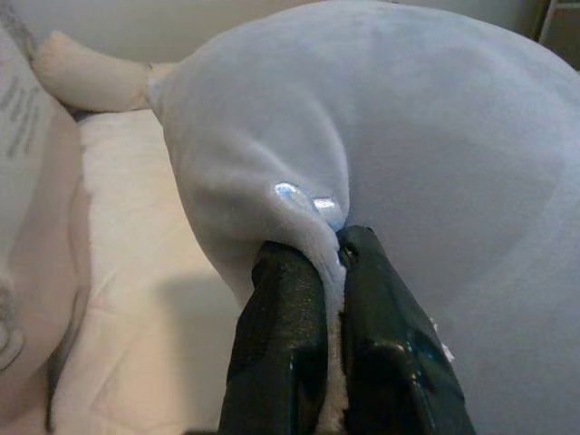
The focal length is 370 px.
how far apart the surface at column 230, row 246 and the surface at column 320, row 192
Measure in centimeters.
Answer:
3.0 centimeters
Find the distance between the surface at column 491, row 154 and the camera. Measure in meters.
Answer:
0.114 meters
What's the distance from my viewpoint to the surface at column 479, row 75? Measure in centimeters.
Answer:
13.2 centimeters
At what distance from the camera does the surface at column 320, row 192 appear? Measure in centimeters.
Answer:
9.7 centimeters
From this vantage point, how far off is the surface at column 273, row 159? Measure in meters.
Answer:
0.101 meters
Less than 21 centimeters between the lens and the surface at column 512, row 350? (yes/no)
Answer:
yes
